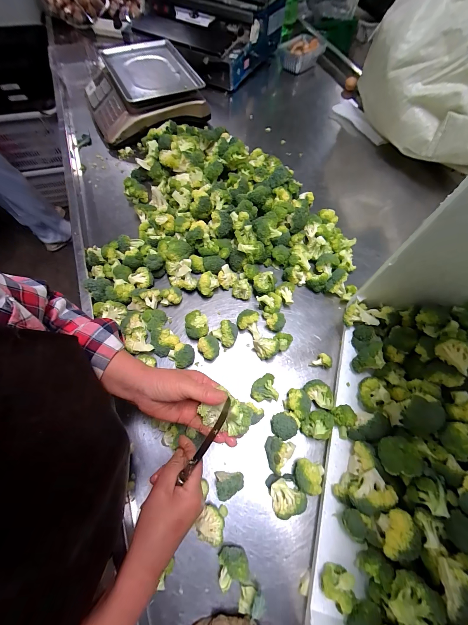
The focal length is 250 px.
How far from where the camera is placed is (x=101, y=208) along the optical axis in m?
0.680

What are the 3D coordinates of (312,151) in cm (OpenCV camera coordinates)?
(24.9, -50.8, 79.6)

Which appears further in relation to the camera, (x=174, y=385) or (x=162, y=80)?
(x=162, y=80)

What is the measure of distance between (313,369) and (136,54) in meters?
1.084

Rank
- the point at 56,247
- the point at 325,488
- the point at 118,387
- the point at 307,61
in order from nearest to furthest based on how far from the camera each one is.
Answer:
the point at 118,387, the point at 325,488, the point at 307,61, the point at 56,247

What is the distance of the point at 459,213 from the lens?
12.63 inches

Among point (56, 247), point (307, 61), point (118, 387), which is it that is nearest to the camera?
point (118, 387)

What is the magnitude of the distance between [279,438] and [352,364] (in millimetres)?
194

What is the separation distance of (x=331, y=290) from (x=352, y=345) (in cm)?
13.1

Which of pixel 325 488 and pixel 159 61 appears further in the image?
pixel 159 61

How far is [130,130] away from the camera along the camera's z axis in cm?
75.2

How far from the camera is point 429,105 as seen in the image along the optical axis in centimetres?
66.2

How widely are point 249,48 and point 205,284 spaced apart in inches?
37.22

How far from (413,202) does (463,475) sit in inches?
30.68

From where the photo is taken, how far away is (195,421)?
334mm

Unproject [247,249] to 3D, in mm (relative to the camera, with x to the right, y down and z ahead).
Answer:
(29, -139, 559)

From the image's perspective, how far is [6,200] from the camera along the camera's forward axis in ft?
3.790

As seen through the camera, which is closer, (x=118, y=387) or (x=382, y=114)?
(x=118, y=387)

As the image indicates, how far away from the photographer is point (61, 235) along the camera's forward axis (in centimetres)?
141.9

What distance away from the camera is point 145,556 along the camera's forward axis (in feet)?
0.840

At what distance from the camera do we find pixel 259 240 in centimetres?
57.0

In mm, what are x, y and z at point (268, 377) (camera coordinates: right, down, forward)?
(65, 122, 475)

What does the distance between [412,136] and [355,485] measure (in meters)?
0.886
